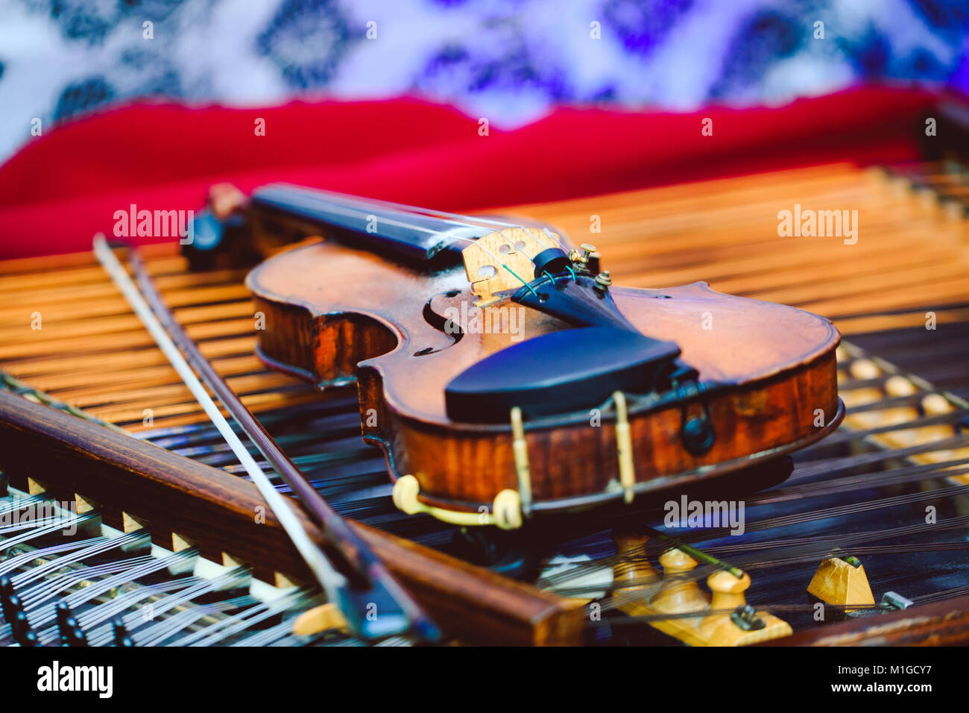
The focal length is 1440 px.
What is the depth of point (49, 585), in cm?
73.4
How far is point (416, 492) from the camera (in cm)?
68.3
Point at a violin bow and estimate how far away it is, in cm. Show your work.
Position in the image: (347, 547)
Endpoints: (94, 239), (425, 641)
Apparent span = sqrt((425 - 94)^2 + (641 - 239)^2) = 521 px
Real span ≈ 23.7 cm
Depth = focal length * real span / apparent span = 1440 * 23.7 / 521 = 65.5 cm
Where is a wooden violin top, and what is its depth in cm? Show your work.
Position in the image: (440, 358)
Endpoints: (256, 295), (837, 338)
Apparent span = sqrt((837 - 256)^2 + (338 - 295)^2) = 583 px
Real span ≈ 31.3 cm
Depth = focal length * real span / apparent span = 1440 * 31.3 / 583 = 77.3 cm
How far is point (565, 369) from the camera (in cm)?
65.5
